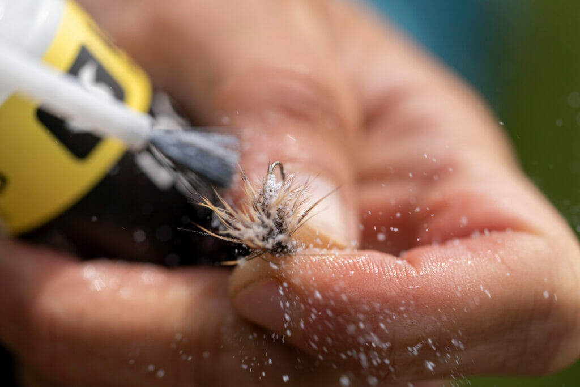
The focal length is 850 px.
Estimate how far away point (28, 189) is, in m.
0.140
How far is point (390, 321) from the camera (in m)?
0.123
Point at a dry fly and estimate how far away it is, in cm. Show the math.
Location: (264, 215)
Endpoints: (209, 234), (331, 192)
Size in the image = √((331 − 209)² + (234 − 192)²) = 129 px
Actual size ≈ 1.8 cm
Depth = focal length × actual size ÷ size in the image = 850 × 1.8 ÷ 129 = 11.9 cm
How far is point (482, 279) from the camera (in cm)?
12.9
